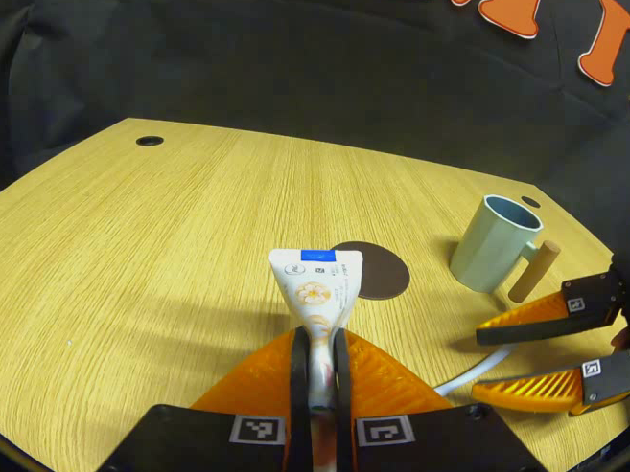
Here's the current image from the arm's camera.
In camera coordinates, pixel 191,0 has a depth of 43 cm.
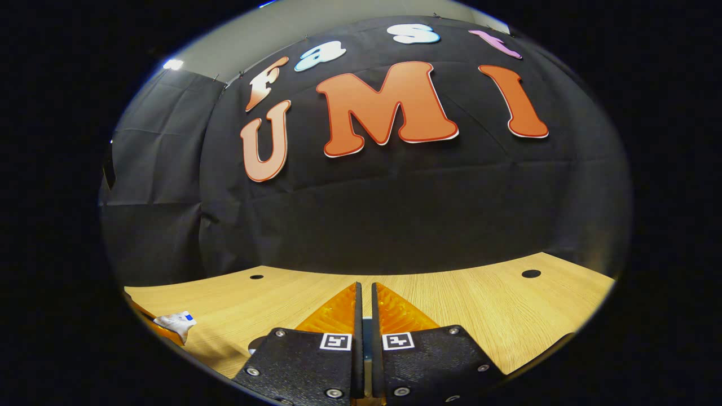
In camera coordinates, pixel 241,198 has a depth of 62 cm.
